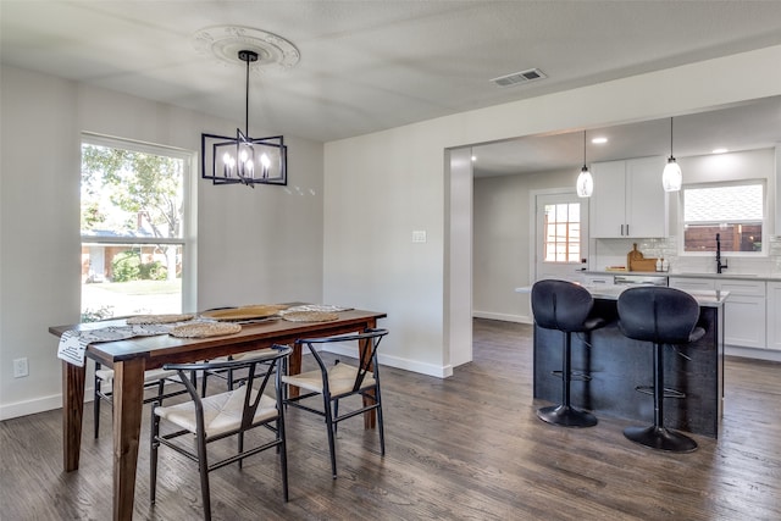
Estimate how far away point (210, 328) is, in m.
2.262
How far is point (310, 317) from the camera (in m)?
2.764
